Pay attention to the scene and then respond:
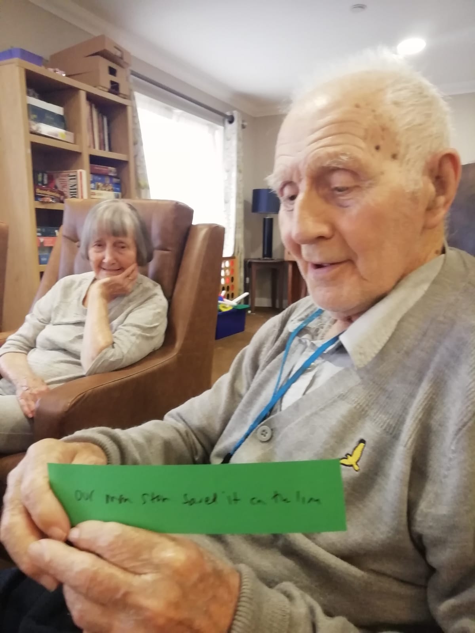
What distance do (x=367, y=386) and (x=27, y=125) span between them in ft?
8.02

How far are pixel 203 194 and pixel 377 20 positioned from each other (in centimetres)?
229

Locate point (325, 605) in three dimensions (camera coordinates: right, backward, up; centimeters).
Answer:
(11, -56, -37)

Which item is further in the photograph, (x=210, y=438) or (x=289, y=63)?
(x=289, y=63)

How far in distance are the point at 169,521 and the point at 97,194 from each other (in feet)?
9.19

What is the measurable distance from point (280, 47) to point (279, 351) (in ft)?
12.3

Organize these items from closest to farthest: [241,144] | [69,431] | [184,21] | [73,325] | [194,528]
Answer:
[194,528], [69,431], [73,325], [184,21], [241,144]

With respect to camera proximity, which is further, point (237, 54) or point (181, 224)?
point (237, 54)

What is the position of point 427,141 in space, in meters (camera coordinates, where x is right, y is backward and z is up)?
(0.26, -0.59, 0.24)

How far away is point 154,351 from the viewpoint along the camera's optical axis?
146 cm

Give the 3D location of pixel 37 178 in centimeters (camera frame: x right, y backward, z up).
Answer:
(-125, -271, 86)

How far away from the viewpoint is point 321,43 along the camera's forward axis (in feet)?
11.9

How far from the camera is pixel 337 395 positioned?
604 mm

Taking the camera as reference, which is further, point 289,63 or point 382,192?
point 289,63

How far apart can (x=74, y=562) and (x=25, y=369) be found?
105cm

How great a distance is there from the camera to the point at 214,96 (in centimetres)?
472

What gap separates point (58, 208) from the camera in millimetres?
2623

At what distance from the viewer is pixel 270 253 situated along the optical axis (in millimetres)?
5312

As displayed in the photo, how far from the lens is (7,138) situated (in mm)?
2361

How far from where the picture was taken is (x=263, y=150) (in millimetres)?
5617

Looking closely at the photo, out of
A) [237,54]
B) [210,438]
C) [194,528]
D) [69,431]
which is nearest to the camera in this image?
[194,528]

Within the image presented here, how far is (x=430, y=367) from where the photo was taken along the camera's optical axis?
1.77 ft

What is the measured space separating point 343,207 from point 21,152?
228cm
